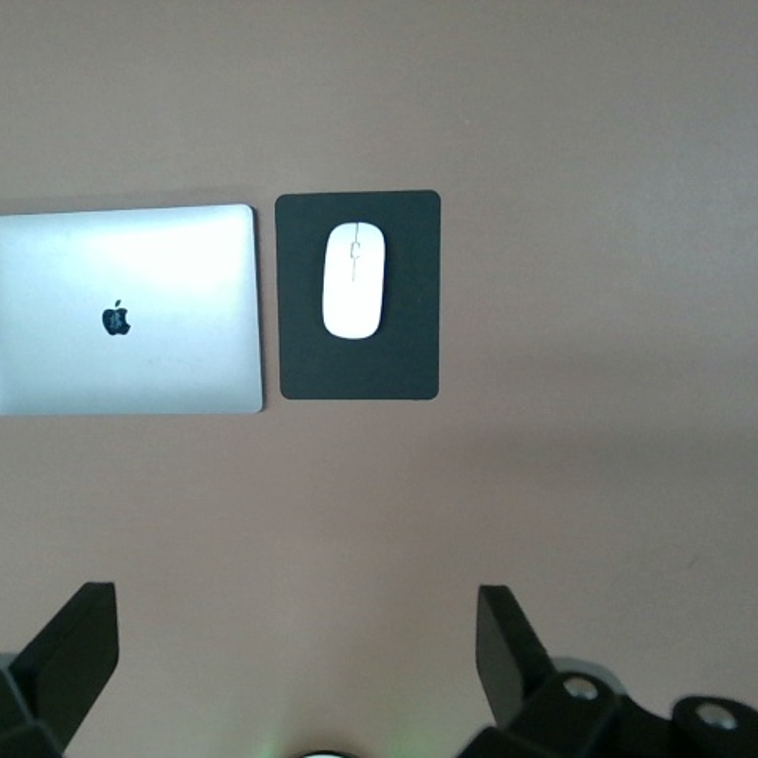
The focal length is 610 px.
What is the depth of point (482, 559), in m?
0.657
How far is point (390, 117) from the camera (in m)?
0.585
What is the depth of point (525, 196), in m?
0.588
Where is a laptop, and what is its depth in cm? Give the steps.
Position in the image: (117, 311)
Opposite edges: (111, 212), (120, 412)
Apparent size = √((120 − 111)² + (412 − 212)²) = 200 px
Actual size ≈ 20.8 cm
Distance from the camera = focal length × actual size ÷ apparent size = 610 × 20.8 ÷ 200 = 63.4 cm
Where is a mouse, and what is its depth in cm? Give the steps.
Position in the image: (356, 245)
Opposite edges: (350, 339), (357, 222)
Apparent size = √((357 − 350)² + (339 − 222)²) = 117 px
Actual size ≈ 11.4 cm
Distance from the camera = focal length × actual size ÷ apparent size = 610 × 11.4 ÷ 117 = 59.4 cm
